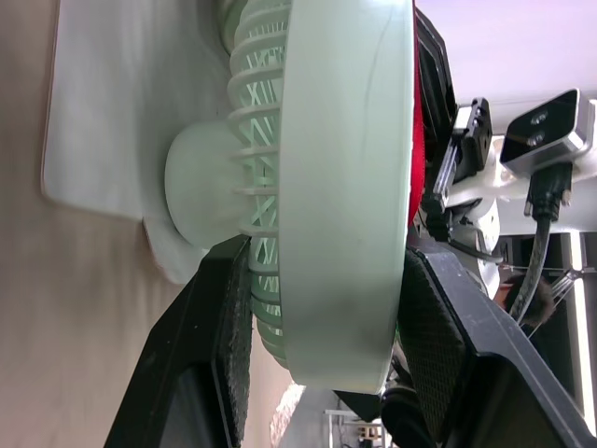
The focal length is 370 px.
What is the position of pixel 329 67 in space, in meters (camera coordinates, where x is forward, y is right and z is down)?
(0.066, 0.005, -0.028)

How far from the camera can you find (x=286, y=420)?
277 millimetres

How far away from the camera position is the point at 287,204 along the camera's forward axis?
6.9 cm

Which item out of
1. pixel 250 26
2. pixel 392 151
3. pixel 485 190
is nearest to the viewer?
pixel 392 151

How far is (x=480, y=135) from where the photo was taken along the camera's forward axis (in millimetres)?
213

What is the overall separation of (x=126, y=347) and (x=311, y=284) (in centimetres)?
7.2

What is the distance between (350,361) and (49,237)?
0.248 feet

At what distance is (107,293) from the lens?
0.341 ft

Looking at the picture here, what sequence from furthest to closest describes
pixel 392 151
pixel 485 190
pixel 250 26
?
pixel 485 190 > pixel 250 26 > pixel 392 151

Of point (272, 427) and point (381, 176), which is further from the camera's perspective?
point (272, 427)

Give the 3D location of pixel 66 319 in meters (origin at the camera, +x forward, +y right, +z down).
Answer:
(0.089, -0.058, 0.024)

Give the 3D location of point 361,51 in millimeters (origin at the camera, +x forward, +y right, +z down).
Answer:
(66, 11, -31)

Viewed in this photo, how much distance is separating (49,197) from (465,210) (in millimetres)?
227

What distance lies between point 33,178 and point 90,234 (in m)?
0.021

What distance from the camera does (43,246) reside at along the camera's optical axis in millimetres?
84

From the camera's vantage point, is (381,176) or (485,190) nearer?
(381,176)

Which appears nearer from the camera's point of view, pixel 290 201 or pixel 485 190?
pixel 290 201

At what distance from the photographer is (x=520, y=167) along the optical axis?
0.199 meters

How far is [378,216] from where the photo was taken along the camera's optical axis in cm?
6.6

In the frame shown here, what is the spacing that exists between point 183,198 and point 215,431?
87 mm

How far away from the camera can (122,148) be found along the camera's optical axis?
0.110m

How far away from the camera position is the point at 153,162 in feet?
0.410
